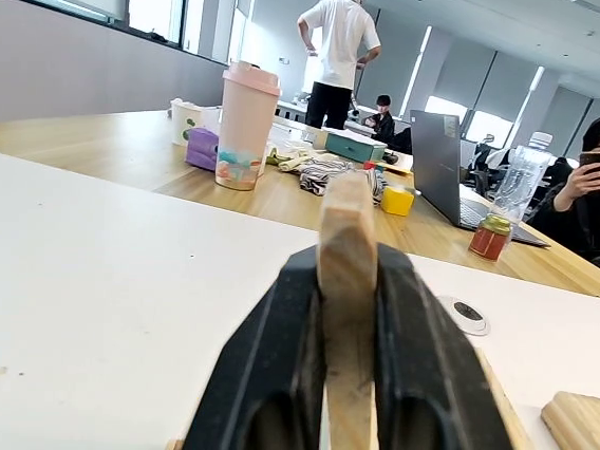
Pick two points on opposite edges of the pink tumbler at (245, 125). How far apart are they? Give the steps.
True size ~ 7.3 cm
Opposite edges: (220, 123), (270, 128)
Apparent size = sqrt((270 - 220)**2 + (128 - 123)**2) = 50 px
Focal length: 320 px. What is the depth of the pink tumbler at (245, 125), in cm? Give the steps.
Depth = focal length * true size / apparent size = 320 * 7.3 / 50 = 46.7 cm
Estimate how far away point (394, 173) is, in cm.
100.5
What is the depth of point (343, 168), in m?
0.664
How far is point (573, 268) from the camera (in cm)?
61.0
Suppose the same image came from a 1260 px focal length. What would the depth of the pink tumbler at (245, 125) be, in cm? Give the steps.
Depth = focal length * true size / apparent size = 1260 * 7.3 / 50 = 184.0 cm
